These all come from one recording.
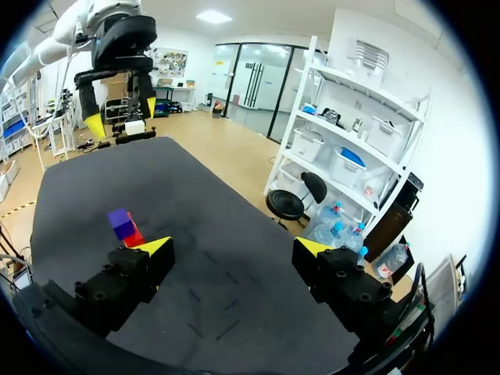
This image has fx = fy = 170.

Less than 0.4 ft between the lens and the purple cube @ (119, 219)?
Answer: No
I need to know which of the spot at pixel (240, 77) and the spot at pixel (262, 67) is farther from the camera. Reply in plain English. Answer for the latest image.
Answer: The spot at pixel (240, 77) is more distant.
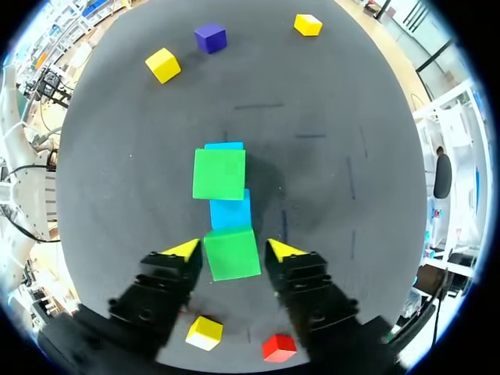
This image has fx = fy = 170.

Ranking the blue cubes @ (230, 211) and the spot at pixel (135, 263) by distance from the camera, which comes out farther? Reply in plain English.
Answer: It would be the spot at pixel (135, 263).
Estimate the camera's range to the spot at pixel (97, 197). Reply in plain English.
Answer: About 0.5 ft.
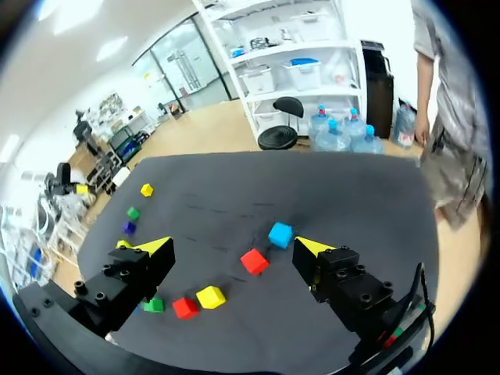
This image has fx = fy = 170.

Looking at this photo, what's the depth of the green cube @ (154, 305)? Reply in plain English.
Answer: Around 0.7 ft.
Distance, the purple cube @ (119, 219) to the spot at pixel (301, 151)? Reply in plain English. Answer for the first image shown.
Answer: Roughly 4.8 ft.
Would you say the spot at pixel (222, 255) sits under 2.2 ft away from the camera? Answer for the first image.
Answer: Yes
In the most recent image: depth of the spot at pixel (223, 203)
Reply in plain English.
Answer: Approximately 1.3 ft.
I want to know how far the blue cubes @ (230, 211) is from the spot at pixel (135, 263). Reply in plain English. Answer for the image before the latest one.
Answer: Roughly 0.5 ft in a straight line.
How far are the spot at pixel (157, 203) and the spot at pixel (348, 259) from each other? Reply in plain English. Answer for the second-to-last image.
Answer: It's about 0.7 ft.
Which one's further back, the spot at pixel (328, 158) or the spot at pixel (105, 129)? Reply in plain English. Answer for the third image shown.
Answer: the spot at pixel (105, 129)
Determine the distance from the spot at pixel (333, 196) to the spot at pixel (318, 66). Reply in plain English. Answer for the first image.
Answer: Approximately 4.0 ft.
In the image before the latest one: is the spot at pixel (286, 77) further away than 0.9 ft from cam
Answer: No
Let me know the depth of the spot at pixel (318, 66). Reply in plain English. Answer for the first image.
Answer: 3.4 ft, roughly.
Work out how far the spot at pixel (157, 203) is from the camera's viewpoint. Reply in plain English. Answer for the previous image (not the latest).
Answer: Somewhere near 0.5 ft.
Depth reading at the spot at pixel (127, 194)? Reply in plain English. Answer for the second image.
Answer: I'd estimate 0.5 ft.
